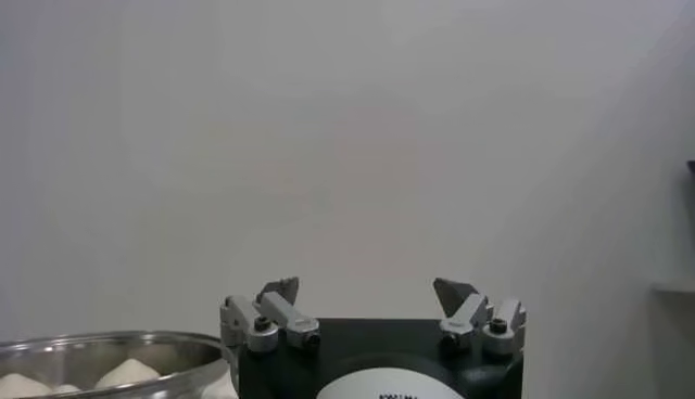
how far away is the point at (657, 43) from the camera in this shot
(in mm)
811

Let me know the depth of the point at (178, 73). (in mm)
771

Where along the depth axis is the point at (114, 314), counting from the camera in mm?
709

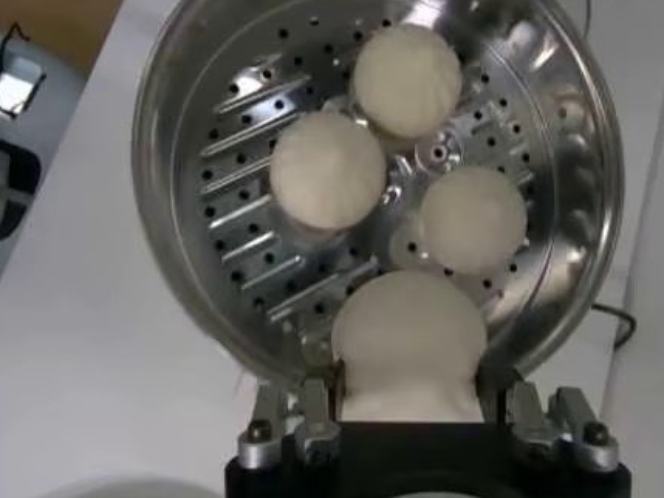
how far away is the point at (11, 10) from the camera in this shot
(in mm)
1228

Let me know the depth of the point at (146, 333). (in mm)
476

Where along the depth axis is the point at (602, 45), counting from the camera in mm?
580

